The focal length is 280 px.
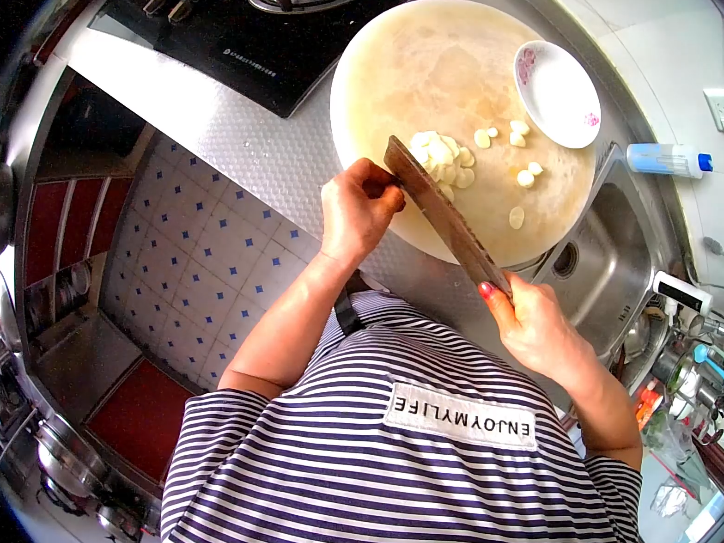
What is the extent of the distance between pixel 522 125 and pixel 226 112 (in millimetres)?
412

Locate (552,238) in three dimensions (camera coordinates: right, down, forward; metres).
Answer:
(0.288, -0.055, 0.360)

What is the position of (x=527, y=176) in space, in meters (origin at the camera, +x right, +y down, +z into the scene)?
(0.222, -0.133, 0.322)

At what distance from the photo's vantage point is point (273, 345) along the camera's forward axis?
28.1 cm

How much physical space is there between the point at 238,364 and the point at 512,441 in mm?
277

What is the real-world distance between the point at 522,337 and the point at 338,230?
7.88 inches

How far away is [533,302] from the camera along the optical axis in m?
0.217

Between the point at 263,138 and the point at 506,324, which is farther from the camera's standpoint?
the point at 263,138

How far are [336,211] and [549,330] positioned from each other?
22.8 centimetres

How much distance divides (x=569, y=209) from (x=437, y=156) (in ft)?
0.793

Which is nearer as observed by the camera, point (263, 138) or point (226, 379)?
point (226, 379)

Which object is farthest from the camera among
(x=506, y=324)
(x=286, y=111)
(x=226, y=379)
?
(x=286, y=111)

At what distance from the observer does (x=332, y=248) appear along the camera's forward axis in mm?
280

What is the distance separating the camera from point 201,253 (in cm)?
118.2

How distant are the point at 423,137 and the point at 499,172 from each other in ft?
0.381

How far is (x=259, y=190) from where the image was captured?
13.93 inches

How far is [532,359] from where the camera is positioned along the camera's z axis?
0.213 m

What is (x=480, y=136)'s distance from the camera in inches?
12.61

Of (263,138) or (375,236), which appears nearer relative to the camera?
(375,236)

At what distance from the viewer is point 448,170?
31.6 centimetres

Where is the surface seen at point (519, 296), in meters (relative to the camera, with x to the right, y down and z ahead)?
(0.143, 0.022, 0.229)

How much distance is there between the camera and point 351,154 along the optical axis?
321 millimetres

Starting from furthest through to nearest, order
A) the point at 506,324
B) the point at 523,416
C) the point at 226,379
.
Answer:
the point at 226,379 > the point at 506,324 > the point at 523,416
